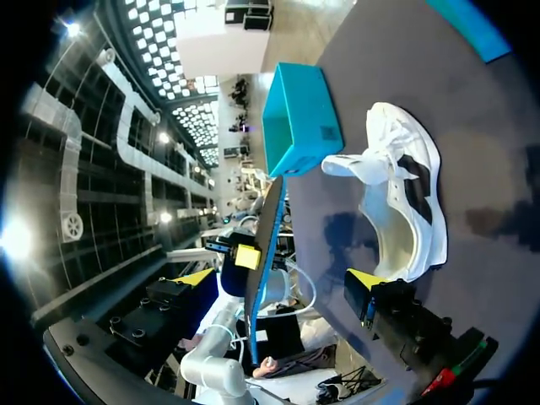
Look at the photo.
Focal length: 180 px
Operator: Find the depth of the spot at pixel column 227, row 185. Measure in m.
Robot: 7.3 m
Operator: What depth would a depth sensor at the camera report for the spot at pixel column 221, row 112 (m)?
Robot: 6.4 m
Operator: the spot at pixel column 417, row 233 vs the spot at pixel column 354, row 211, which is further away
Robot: the spot at pixel column 354, row 211
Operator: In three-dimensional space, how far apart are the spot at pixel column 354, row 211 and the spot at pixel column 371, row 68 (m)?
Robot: 0.3 m
